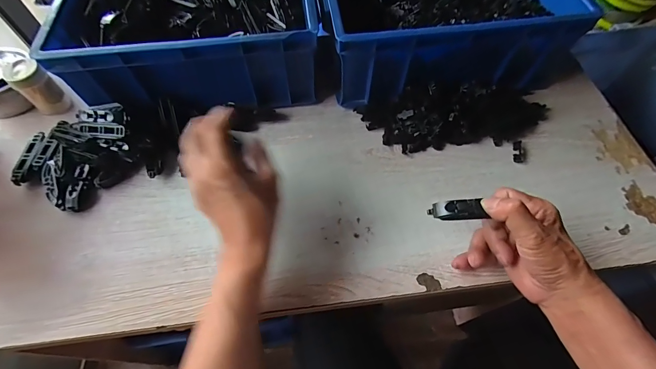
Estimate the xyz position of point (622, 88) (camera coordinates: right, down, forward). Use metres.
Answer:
(0.672, -0.219, 0.760)

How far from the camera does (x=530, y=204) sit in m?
0.341

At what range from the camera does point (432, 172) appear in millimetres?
453

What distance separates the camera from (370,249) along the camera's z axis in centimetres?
40.0

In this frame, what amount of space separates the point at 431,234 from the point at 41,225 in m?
0.491

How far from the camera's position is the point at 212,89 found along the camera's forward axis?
47.5cm

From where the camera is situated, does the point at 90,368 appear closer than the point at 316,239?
No

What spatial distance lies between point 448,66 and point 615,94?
1.945 ft

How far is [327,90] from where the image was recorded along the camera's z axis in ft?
1.714

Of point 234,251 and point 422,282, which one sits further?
point 422,282

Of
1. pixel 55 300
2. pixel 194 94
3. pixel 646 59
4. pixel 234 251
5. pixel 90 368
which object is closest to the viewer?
pixel 234 251

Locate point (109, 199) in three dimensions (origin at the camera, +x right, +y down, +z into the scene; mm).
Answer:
(-288, 20, 439)

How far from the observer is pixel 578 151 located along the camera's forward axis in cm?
46.1

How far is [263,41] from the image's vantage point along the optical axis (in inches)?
16.02

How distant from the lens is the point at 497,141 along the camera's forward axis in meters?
0.472

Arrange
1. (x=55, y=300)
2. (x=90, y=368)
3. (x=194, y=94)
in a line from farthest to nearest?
(x=90, y=368) → (x=194, y=94) → (x=55, y=300)

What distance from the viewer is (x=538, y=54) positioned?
1.491 feet

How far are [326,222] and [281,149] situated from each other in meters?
0.126

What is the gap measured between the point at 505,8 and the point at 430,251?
38.3 centimetres

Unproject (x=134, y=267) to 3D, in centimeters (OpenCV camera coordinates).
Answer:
(-22.7, 9.7, 39.0)

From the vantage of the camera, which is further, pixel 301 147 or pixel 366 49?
pixel 301 147

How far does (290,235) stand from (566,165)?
0.378 m

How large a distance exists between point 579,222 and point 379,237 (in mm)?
249
